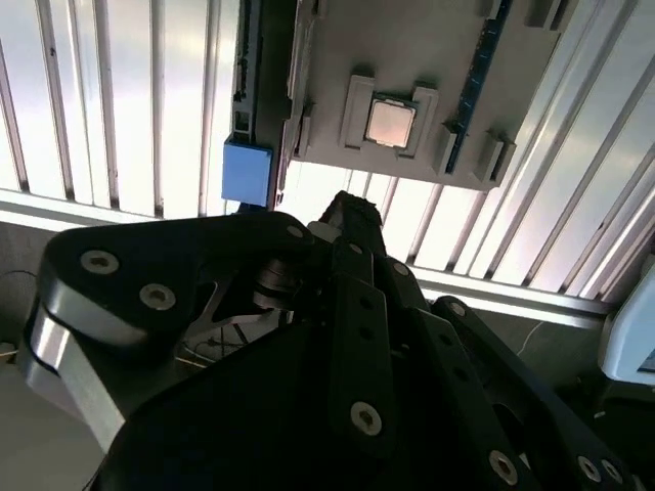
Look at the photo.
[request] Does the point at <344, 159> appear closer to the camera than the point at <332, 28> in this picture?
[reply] No
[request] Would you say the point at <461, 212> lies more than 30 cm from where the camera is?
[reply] Yes
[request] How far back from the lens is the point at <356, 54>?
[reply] About 28.7 cm
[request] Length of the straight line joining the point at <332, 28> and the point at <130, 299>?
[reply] About 26.5 cm
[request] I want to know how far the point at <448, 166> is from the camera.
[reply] About 30.8 cm
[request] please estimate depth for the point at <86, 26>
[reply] About 29.1 cm
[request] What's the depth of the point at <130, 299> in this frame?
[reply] About 7.1 cm
